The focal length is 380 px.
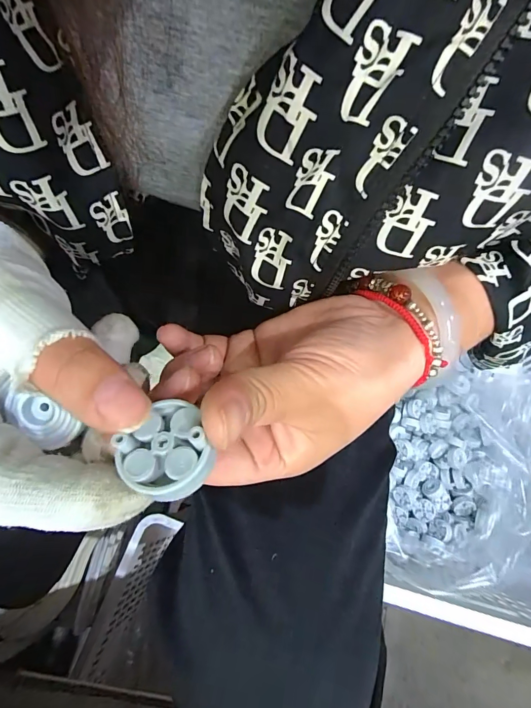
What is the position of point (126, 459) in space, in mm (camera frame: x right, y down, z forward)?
(-41, 31, 113)

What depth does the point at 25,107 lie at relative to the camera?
0.132 metres

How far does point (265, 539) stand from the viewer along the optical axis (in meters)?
0.220

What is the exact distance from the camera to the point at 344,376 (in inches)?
5.64

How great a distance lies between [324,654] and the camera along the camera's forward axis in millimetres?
194

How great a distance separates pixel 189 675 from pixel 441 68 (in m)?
0.301

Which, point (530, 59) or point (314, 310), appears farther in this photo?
point (314, 310)

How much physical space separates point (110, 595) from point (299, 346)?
766mm

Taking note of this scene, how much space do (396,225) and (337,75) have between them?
0.184ft

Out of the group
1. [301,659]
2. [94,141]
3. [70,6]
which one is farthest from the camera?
[301,659]

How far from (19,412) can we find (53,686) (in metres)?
0.556

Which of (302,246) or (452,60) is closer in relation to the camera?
(452,60)

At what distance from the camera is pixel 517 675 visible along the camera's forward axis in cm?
91.9

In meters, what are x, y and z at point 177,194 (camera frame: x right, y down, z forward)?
(-0.044, -0.081, 0.192)

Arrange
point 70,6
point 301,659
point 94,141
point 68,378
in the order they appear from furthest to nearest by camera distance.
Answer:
point 301,659 > point 94,141 > point 70,6 > point 68,378

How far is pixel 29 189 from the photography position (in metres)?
0.151

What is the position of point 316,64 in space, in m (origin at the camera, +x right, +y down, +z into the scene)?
(0.015, -0.088, 0.115)

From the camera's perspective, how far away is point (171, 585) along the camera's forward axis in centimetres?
25.5

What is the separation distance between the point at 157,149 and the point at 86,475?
13.8 centimetres

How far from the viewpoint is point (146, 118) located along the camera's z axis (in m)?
0.159

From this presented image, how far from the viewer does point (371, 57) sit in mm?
115

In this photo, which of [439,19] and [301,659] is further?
[301,659]

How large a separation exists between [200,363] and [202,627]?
6.68 inches
